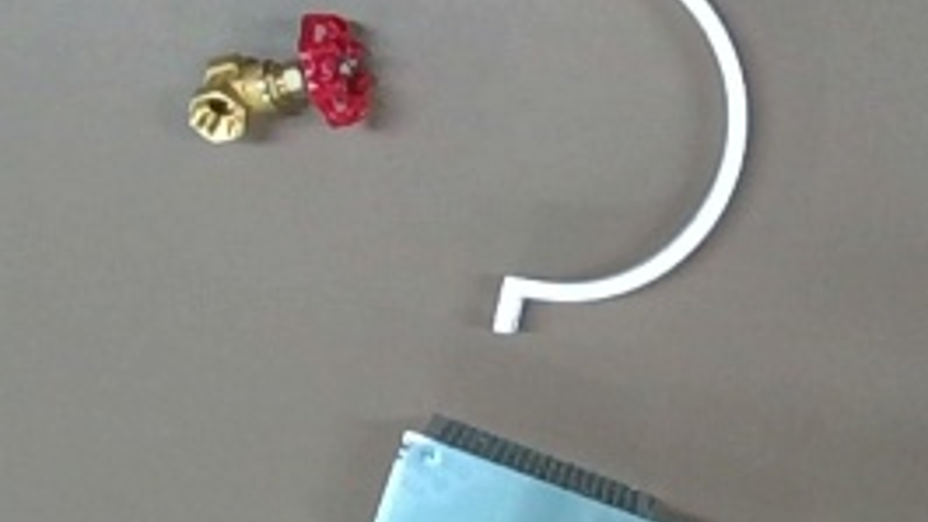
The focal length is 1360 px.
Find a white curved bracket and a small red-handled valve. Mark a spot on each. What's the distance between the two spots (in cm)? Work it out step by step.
White curved bracket: at (516, 292), depth ≈ 59.7 cm
Small red-handled valve: at (330, 75), depth ≈ 57.3 cm
Difference in the image plane ≈ 12.1 cm
Depth difference = 59.7 - 57.3 = 2.4 cm
Total distance = sqrt(difference in the image plane^2 + depth difference^2) = sqrt(12.1^2 + 2.4^2) = 12.3 cm
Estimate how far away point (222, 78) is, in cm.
59.4
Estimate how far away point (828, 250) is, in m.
0.607
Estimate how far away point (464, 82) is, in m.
0.612
